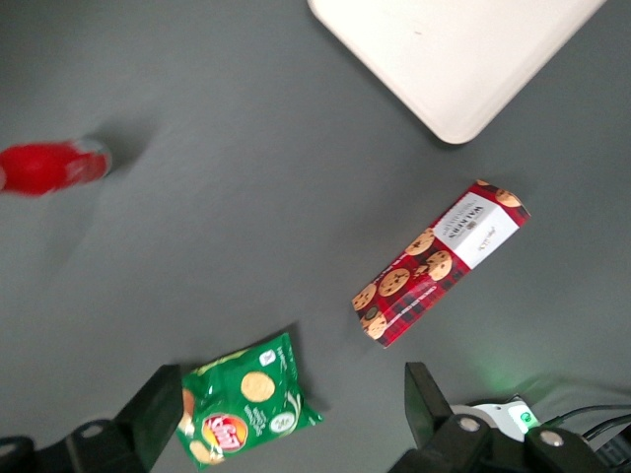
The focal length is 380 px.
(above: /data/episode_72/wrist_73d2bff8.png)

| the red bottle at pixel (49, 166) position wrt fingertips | left by 0.226 meters / up by 0.088 meters / forward by 0.193 meters |
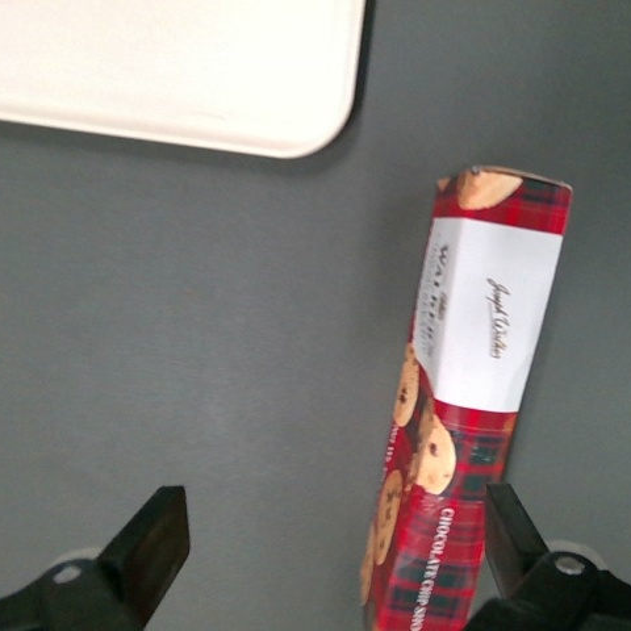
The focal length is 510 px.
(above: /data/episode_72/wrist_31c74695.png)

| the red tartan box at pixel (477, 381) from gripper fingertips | 0.077 meters |
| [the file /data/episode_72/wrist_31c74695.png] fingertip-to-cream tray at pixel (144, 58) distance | 0.234 meters |
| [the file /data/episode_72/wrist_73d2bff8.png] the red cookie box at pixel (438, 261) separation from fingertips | 0.329 meters |
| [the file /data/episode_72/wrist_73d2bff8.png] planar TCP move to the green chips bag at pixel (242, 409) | left by 0.088 meters / down by 0.228 meters |
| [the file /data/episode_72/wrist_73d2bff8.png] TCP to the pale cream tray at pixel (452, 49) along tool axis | 0.336 meters |
